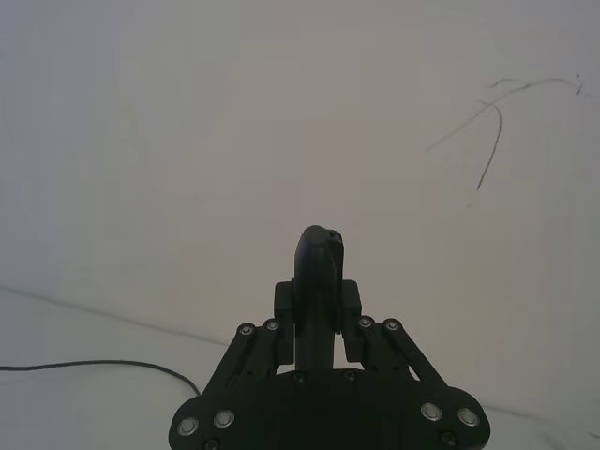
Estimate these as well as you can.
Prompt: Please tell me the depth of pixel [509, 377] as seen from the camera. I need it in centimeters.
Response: 52.5 cm

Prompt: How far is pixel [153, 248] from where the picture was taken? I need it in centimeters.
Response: 57.2 cm

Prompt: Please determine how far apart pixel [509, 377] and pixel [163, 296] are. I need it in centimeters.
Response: 53.6 cm

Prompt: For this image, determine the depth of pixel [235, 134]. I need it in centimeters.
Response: 50.7 cm

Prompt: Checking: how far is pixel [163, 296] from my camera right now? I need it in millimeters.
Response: 592 mm

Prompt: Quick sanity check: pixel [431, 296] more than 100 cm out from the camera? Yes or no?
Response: No

